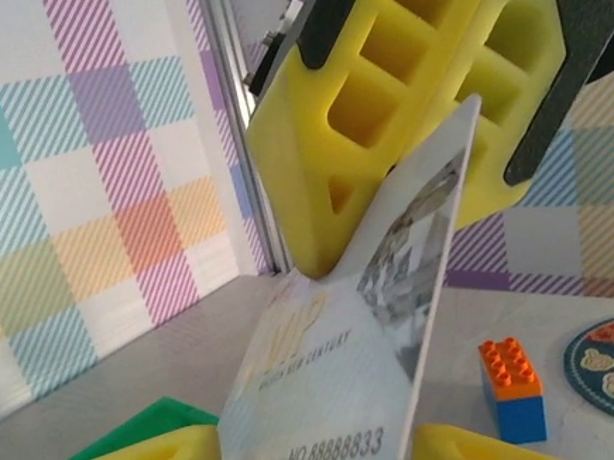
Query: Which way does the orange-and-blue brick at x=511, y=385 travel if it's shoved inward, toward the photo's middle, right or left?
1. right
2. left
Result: 2
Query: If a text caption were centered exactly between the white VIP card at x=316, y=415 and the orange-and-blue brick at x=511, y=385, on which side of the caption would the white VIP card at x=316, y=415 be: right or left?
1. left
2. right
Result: 1
